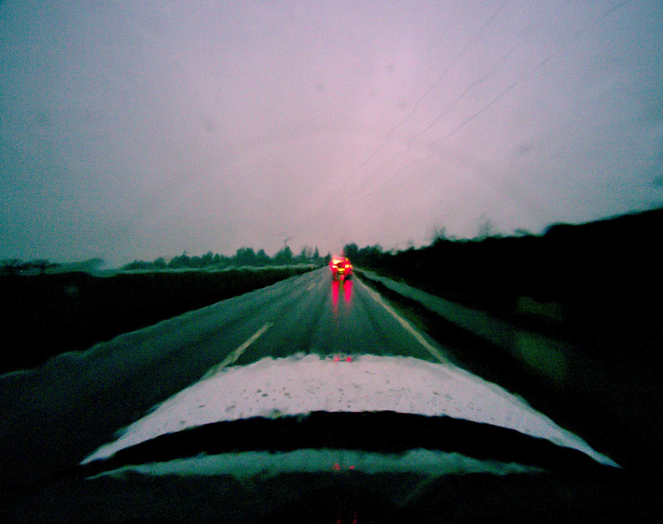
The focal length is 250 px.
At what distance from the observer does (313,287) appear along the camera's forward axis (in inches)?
651

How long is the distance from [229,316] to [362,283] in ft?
36.3

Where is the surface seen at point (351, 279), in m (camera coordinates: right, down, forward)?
(1.34, 1.65, 22.24)

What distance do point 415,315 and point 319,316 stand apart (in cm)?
289

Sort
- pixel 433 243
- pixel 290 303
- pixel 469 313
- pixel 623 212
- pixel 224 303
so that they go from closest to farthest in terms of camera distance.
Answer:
1. pixel 469 313
2. pixel 290 303
3. pixel 224 303
4. pixel 623 212
5. pixel 433 243

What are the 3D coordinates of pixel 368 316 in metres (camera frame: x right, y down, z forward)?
(0.91, 1.51, 6.84)

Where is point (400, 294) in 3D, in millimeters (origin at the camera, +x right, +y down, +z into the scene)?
(3116, 1606, 12025)

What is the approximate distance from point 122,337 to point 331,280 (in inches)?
671

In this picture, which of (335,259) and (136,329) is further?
(335,259)

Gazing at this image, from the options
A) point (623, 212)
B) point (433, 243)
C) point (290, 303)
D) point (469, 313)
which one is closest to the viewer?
point (469, 313)

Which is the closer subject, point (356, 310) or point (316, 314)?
point (316, 314)

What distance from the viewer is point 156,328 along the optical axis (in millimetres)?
6786

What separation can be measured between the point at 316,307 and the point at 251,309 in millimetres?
2176

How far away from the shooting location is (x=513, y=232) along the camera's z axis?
2398 centimetres

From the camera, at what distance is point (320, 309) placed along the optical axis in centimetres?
791

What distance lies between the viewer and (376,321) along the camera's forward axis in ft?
20.9

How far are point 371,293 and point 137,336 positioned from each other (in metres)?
9.06

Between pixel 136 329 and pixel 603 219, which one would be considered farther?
pixel 603 219

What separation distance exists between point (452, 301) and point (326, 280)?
12.7 m

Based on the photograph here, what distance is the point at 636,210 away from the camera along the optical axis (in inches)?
511

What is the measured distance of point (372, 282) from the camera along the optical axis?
1979 cm

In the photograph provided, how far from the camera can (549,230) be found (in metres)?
18.9

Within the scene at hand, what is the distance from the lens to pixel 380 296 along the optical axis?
11593mm
